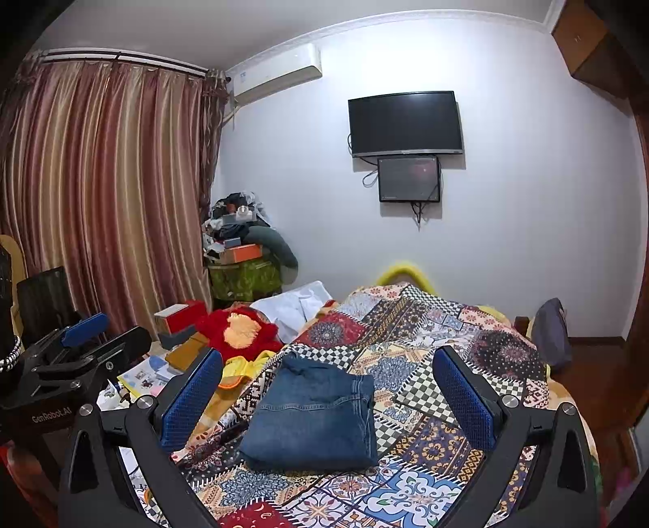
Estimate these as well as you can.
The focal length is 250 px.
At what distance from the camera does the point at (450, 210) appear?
1.425 metres
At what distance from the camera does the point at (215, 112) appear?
1.813 metres
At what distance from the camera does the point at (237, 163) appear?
2.040 metres
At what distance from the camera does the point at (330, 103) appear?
1.548 metres
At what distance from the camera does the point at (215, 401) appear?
0.455 metres
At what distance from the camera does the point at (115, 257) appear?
1.199 metres
